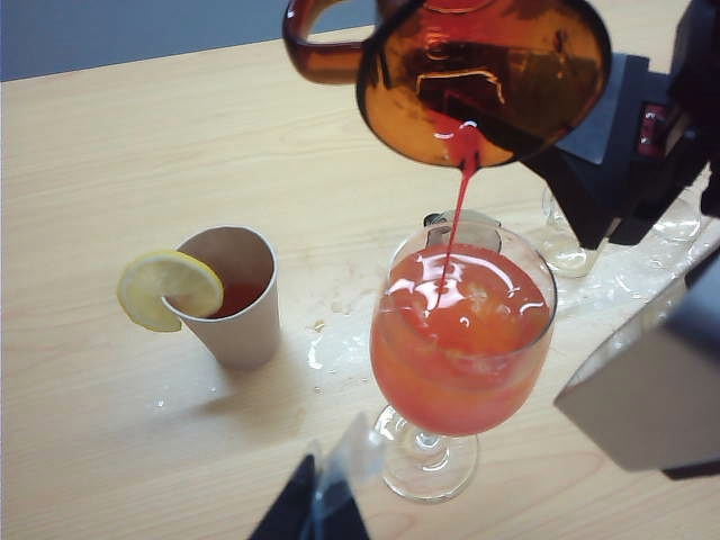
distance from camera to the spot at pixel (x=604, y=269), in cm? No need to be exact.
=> 44 centimetres
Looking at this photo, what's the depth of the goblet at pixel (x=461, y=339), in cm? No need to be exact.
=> 20 centimetres
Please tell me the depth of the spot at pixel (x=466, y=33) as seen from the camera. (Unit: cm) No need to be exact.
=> 13 centimetres
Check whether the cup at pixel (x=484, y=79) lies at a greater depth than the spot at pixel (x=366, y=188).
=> nope
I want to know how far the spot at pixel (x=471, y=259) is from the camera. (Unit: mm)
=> 221 millimetres
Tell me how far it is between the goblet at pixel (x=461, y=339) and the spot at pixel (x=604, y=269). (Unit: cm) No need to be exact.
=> 29 centimetres
